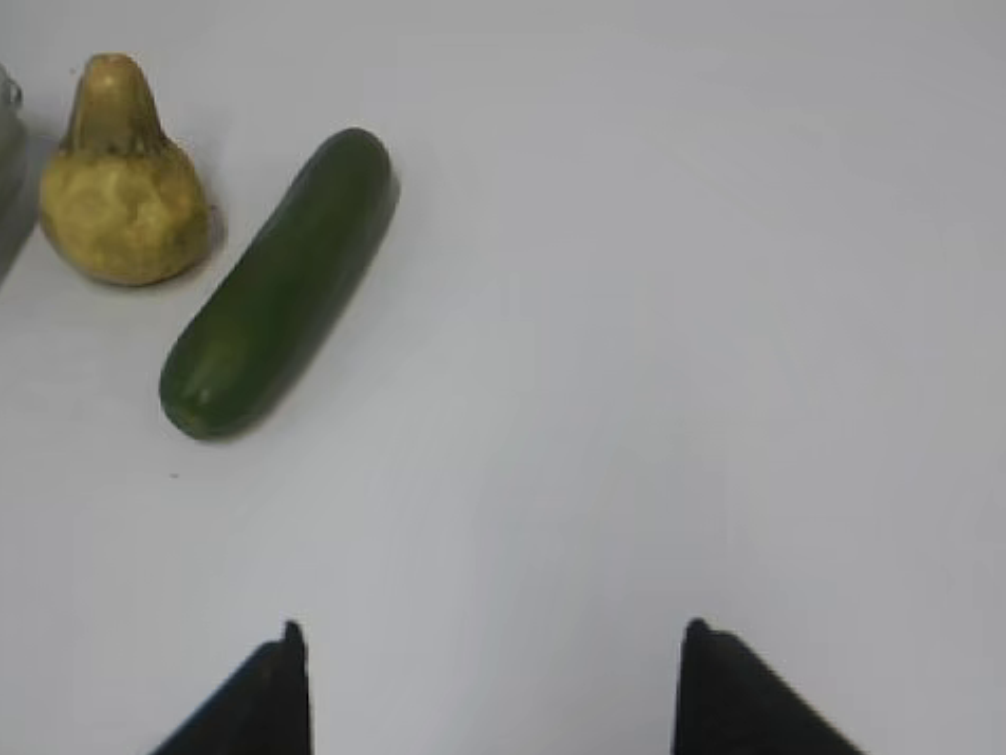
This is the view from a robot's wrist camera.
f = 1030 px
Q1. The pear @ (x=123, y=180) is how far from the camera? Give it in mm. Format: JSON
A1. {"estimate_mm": 415}

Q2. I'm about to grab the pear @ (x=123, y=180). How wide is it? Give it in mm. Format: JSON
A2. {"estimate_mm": 62}

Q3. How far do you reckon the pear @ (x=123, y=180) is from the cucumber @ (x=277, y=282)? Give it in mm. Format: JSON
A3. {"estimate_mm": 74}

